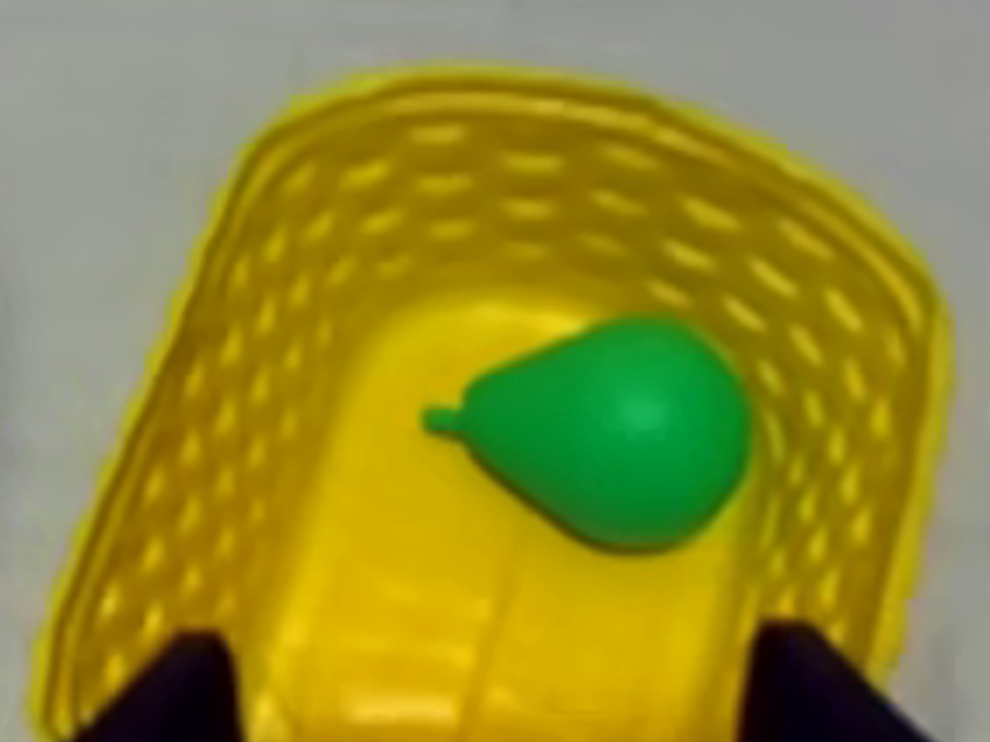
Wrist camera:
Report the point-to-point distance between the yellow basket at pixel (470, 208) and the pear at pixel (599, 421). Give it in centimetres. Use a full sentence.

A string stretched from the yellow basket at pixel (470, 208) to the pear at pixel (599, 421) would measure 7.0 centimeters.

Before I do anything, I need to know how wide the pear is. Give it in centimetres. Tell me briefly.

The pear has a width of 6.7 centimeters.

